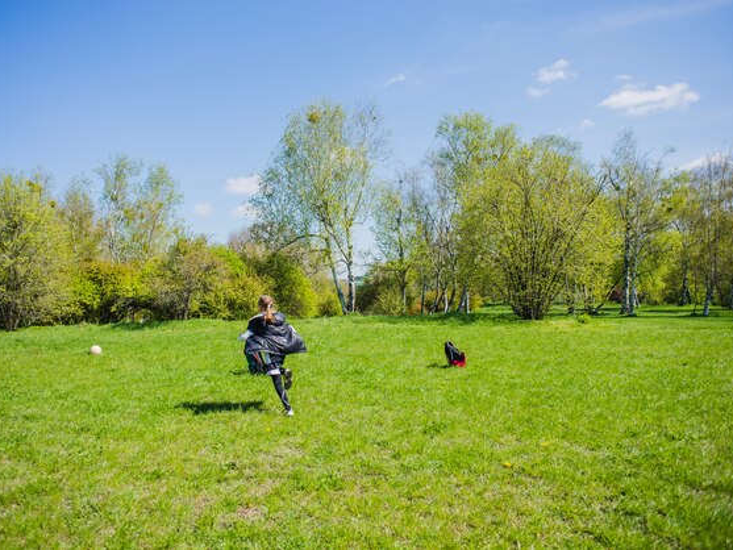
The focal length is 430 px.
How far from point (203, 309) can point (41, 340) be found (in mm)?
12472

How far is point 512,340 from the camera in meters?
19.4

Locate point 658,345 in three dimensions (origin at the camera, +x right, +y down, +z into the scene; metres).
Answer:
(11.60, 2.80, 17.51)

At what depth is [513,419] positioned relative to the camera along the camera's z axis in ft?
28.7

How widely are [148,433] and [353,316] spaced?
2501 cm

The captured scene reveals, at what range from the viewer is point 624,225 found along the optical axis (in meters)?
36.9

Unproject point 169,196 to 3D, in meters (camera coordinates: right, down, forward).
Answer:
(-23.05, -9.13, 49.65)

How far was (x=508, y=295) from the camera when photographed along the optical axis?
29484 mm

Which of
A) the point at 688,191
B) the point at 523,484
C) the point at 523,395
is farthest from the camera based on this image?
the point at 688,191

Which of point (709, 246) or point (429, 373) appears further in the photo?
point (709, 246)

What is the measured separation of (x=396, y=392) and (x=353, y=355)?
508 centimetres

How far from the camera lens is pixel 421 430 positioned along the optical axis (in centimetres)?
821

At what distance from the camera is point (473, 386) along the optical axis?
445 inches

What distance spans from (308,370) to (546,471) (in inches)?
324

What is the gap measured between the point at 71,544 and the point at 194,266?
2701 centimetres

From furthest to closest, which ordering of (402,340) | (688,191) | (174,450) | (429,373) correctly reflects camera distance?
(688,191) → (402,340) → (429,373) → (174,450)

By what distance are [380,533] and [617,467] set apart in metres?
3.88

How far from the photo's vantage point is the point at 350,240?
38.3 metres

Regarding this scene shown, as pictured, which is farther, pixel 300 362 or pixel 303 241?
pixel 303 241

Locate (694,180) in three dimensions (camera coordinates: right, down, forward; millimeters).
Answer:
(34239, -9839, 46159)

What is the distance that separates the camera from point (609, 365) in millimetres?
13723

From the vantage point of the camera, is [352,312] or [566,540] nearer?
[566,540]

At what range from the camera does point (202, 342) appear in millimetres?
19087
